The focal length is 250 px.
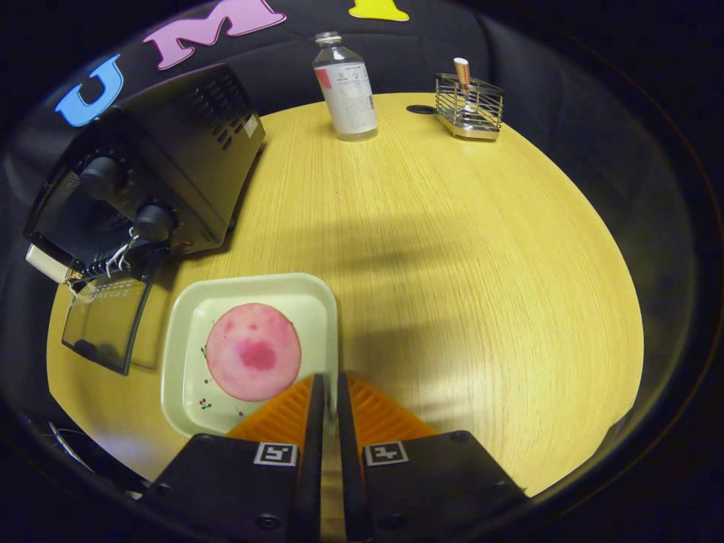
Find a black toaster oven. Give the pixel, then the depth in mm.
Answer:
(173,173), 124 mm

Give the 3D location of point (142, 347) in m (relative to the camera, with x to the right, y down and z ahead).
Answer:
(-0.237, 0.094, 0.177)

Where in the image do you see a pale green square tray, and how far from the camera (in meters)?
(248, 290), 0.180 meters

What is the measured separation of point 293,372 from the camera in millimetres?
146

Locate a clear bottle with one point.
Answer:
(346, 90)

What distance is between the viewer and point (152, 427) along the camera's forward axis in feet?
0.423

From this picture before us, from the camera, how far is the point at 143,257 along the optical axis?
0.171 meters

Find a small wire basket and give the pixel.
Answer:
[468,105]

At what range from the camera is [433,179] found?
22.7 cm

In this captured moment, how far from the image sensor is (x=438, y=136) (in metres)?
0.275

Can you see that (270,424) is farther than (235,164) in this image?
No

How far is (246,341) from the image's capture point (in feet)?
0.516

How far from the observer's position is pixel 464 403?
0.127m

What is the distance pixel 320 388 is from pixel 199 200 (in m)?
0.180

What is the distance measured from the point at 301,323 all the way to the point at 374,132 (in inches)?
11.24

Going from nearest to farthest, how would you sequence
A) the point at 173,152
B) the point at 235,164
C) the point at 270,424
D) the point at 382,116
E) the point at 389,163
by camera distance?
1. the point at 270,424
2. the point at 173,152
3. the point at 235,164
4. the point at 389,163
5. the point at 382,116

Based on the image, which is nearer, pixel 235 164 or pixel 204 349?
pixel 204 349

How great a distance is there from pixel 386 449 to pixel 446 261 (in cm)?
15.0

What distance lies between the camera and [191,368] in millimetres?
157

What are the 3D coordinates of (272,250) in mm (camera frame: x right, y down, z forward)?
(-79, -22, 208)

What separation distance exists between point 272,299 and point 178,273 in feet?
0.446
